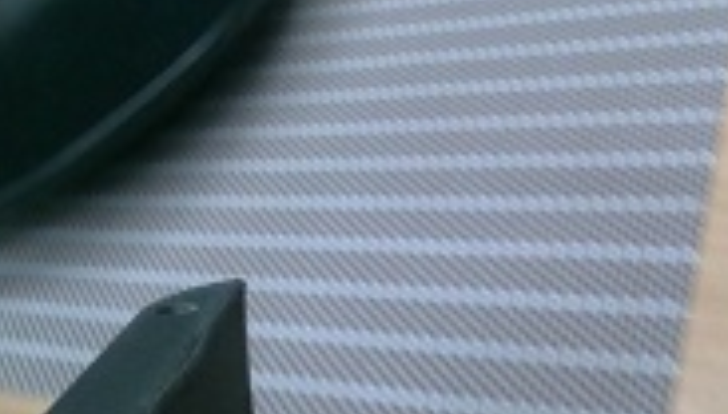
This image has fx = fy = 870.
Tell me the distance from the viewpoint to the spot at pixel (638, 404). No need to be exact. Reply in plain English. From the viewpoint of this photo, the spot at pixel (638, 404) is 15 cm away.
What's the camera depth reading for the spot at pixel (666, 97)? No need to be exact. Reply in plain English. The camera is separated from the spot at pixel (666, 97) by 20 cm.
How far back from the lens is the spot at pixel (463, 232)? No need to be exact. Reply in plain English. From the lens, the spot at pixel (463, 232) is about 20 cm away.
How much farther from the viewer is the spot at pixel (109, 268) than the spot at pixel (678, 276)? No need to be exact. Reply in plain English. Compared with the spot at pixel (678, 276), the spot at pixel (109, 268) is farther from the lens by 8 cm.
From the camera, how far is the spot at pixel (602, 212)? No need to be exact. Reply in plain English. The camera is separated from the spot at pixel (602, 212) by 19 cm.
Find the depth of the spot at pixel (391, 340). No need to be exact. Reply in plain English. The estimated depth of the spot at pixel (391, 340) from the camera is 19 cm.
